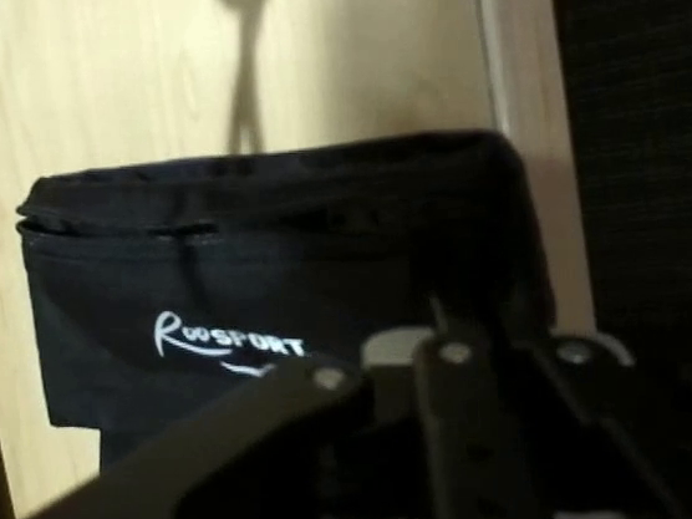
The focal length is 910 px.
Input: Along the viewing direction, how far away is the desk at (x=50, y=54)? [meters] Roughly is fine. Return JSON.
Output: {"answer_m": 0.29}
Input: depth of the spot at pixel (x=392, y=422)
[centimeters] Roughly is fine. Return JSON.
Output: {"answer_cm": 12}
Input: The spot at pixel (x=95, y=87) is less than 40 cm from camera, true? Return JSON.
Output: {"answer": true}
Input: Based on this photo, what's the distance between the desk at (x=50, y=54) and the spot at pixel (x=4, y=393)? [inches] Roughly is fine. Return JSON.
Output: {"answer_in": 5}
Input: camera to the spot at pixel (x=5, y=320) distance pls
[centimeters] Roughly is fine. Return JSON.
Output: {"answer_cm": 34}
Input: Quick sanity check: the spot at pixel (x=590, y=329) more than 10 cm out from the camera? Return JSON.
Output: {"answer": true}
